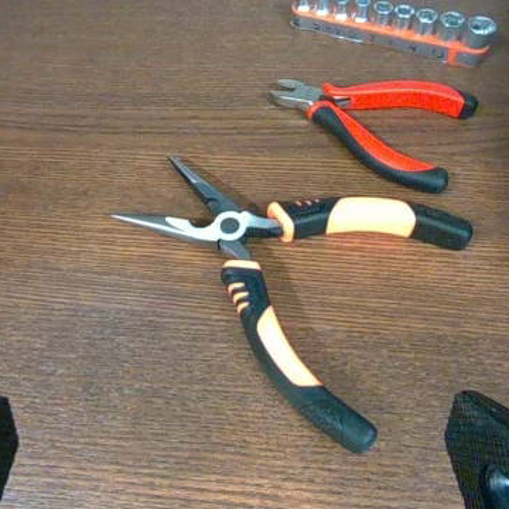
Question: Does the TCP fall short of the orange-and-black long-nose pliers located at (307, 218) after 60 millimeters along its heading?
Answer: yep

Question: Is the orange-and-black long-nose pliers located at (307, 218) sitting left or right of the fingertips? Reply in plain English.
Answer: The orange-and-black long-nose pliers located at (307, 218) is positioned to the gripper's right.

